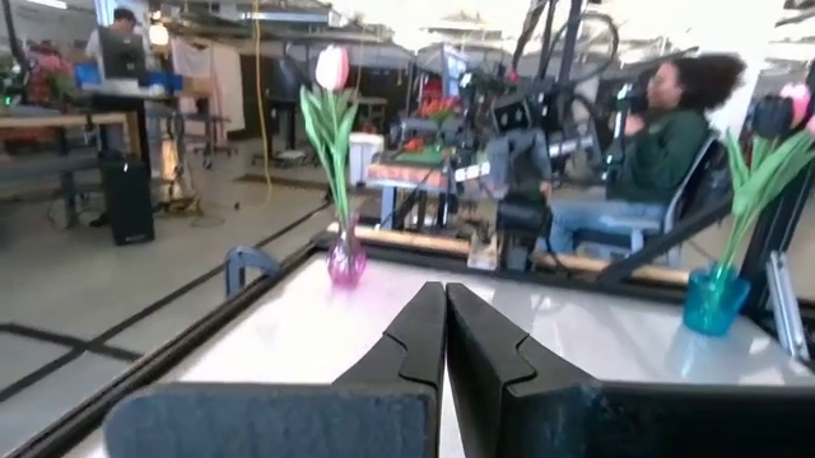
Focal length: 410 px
From the image, the width of the pink tulip seen at (333, 62) is estimated at 39 mm.
The pink tulip seen at (333, 62) lies at roughly 486 mm from the camera.
In this photo, of the vase seen at (717, 288) and the dark tulip seen at (773, 108), the more distant one is the vase.
End to end, the vase seen at (717, 288) spans about 98 mm.
